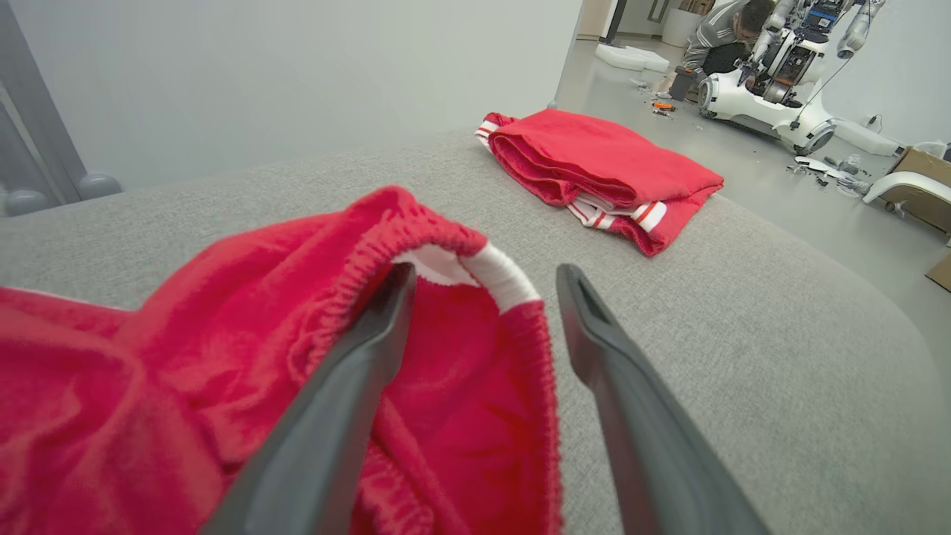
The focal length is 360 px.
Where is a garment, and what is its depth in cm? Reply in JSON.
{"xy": [632, 186], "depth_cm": 25.9}
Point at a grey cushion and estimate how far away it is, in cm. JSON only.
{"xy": [790, 357], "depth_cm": 21.9}
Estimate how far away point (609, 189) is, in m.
0.27
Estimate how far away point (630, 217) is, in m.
0.27
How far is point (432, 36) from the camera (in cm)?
64.4
